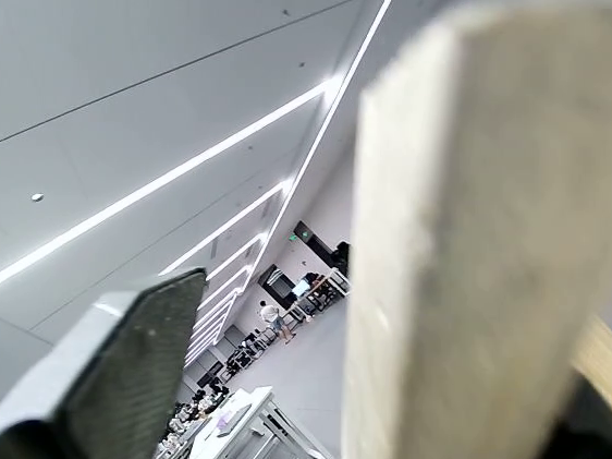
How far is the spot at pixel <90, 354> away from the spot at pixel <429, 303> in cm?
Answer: 6.0
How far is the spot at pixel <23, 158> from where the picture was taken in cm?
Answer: 198.2
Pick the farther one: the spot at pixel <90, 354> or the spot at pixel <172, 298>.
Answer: spot at pixel <172, 298>
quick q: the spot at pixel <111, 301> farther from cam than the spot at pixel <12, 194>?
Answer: No.
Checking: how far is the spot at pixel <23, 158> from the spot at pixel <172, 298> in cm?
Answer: 252.6
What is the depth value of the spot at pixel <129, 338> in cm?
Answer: 6.7
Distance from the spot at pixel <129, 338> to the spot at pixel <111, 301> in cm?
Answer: 1.1
